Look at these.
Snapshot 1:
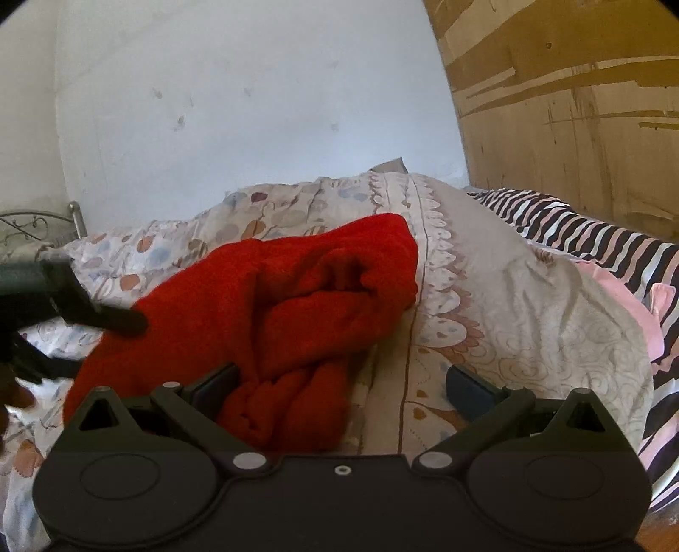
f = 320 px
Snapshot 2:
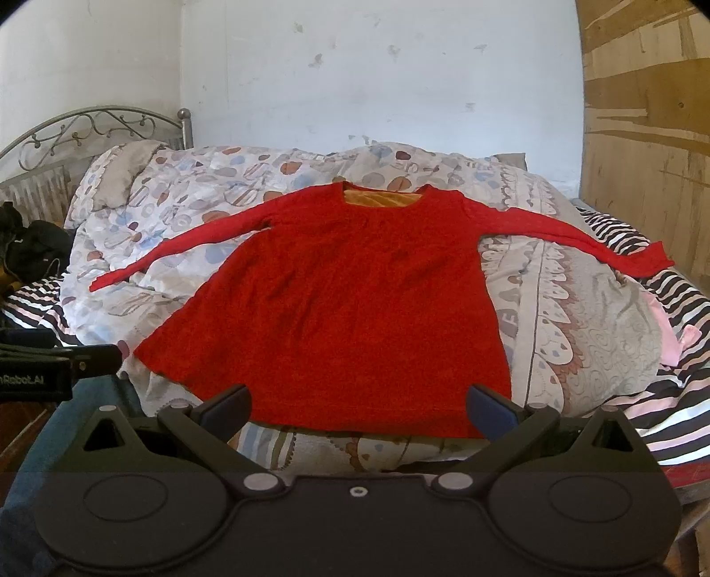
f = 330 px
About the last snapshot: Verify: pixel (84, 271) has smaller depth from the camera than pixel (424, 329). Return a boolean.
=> False
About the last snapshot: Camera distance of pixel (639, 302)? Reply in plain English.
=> Pixel (639, 302) has a depth from the camera of 0.30 meters.
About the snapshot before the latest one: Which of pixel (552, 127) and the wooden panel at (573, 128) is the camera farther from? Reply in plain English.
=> Ranking pixel (552, 127) and the wooden panel at (573, 128) by depth, the farther comes out as pixel (552, 127).
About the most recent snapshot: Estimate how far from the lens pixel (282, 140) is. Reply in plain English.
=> The range from the camera to pixel (282, 140) is 1.70 meters.
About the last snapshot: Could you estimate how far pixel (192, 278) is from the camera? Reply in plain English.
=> The depth at pixel (192, 278) is 0.49 meters.
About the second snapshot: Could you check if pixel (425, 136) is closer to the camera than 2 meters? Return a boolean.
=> True
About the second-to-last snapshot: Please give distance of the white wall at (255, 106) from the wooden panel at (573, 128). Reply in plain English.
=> The 3D distance between the white wall at (255, 106) and the wooden panel at (573, 128) comes to 1.38 meters.
